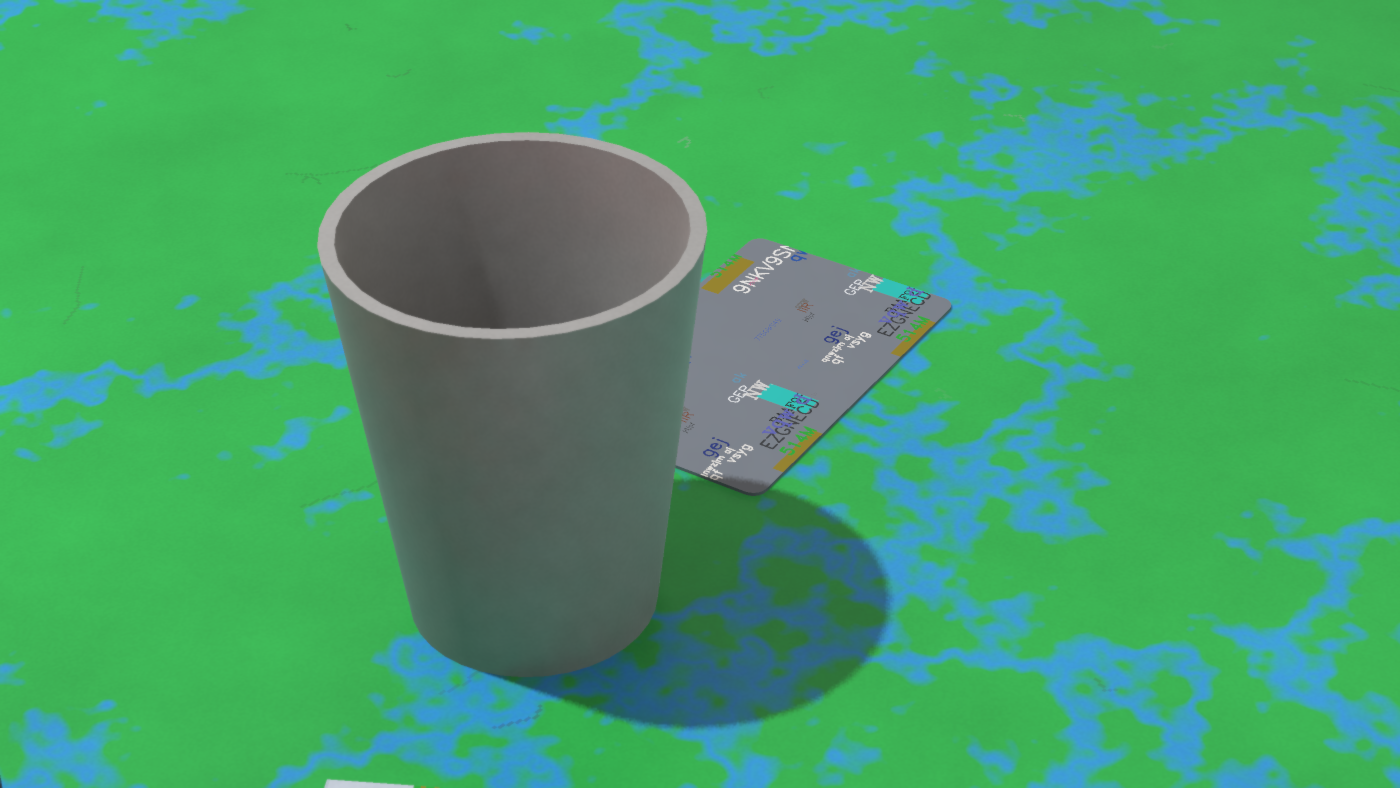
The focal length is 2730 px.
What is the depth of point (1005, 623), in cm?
53.2
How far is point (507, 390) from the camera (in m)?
0.471
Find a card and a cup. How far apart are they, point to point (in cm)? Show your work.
Card: at (787, 358), depth: about 60.6 cm
Cup: at (521, 417), depth: about 47.6 cm
Offset across the image: about 5.2 cm
Depth offset = 60.6 - 47.6 = 13.0 cm
Total distance = sqrt(offset across the image^2 + depth offset^2) = sqrt(5.2^2 + 13.0^2) = 14.0 cm
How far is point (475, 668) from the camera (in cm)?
52.3
